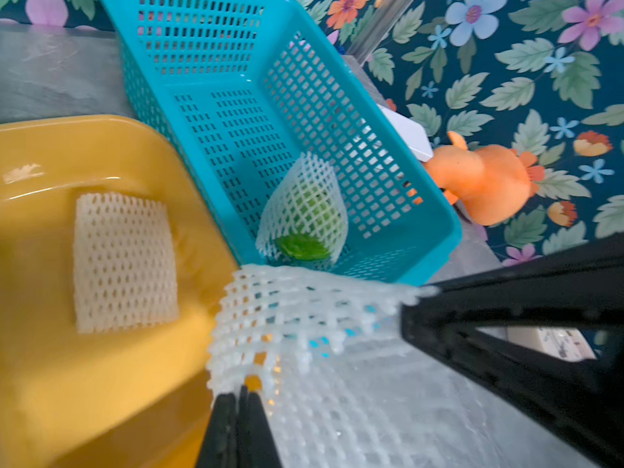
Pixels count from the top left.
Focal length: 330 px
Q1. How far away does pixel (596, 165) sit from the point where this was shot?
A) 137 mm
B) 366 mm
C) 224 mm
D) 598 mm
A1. D

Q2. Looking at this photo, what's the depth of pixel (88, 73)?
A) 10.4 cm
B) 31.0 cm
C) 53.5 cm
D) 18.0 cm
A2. B

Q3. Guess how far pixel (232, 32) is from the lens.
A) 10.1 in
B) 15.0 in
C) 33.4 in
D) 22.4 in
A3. B

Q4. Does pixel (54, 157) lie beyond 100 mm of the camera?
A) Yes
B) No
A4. A

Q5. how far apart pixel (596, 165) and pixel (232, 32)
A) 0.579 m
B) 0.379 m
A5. A

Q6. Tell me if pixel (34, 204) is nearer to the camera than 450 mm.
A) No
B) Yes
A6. B

